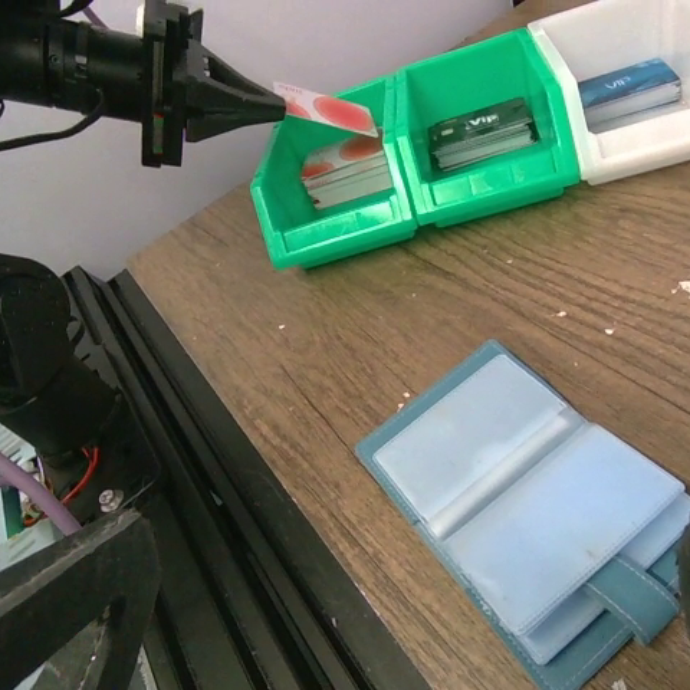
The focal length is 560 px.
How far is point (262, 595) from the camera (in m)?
0.289
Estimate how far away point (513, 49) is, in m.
0.489
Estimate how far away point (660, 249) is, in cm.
36.3
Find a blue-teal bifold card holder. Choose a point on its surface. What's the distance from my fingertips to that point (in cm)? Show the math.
Where the fingertips would meet: pixel (417, 547), depth ≈ 9.5 cm
Blue-teal bifold card holder: pixel (546, 516), depth ≈ 24.9 cm
Forward = object depth - fingertip depth = 24.9 - 9.5 = 15.4 cm
Right of the fingertips ≈ 6.0 cm
Down from the fingertips ≈ 4.2 cm
Distance = sqrt(forward^2 + right^2 + down^2) = sqrt(15.4^2 + 6.0^2 + 4.2^2) = 17.1 cm
